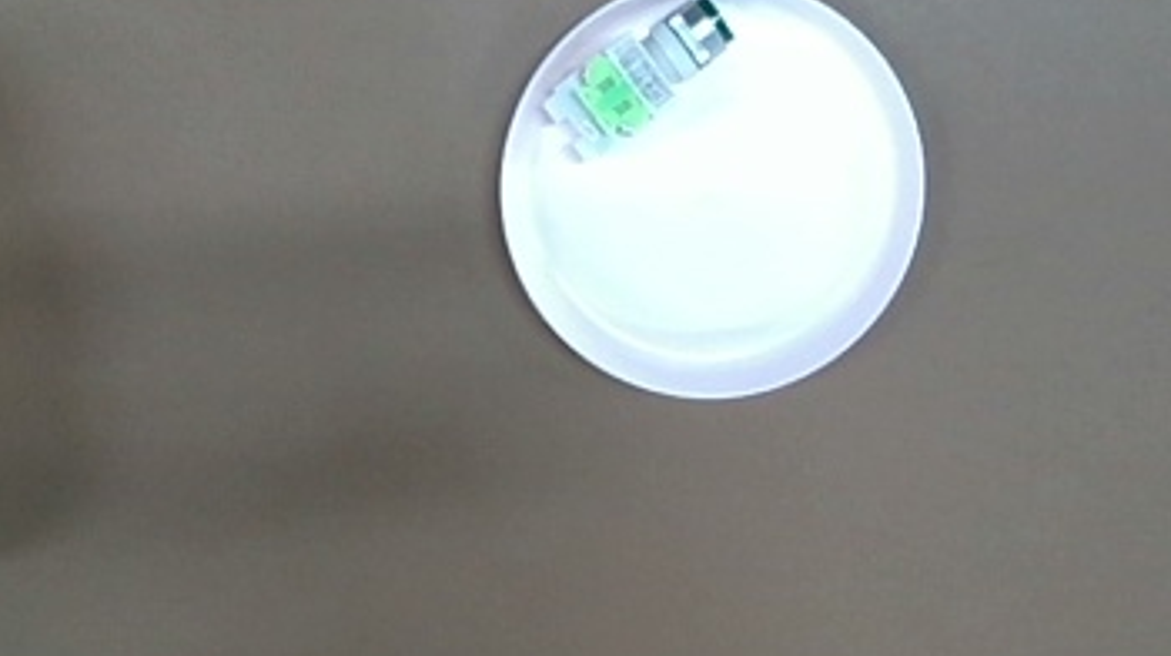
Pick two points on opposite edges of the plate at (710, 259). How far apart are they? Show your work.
Real size ~ 18.4 cm
Edges: (500, 185), (921, 185)
Size in the image = 921 - 500 = 421 px
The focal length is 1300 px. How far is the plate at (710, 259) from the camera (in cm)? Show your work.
Distance = focal length * real size / size in the image = 1300 * 18.4 / 421 = 56.8 cm
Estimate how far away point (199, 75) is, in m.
0.573
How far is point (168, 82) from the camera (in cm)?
57.4
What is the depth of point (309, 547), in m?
0.614
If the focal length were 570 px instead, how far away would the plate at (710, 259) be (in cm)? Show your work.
Distance = focal length * real size / size in the image = 570 * 18.4 / 421 = 24.9 cm
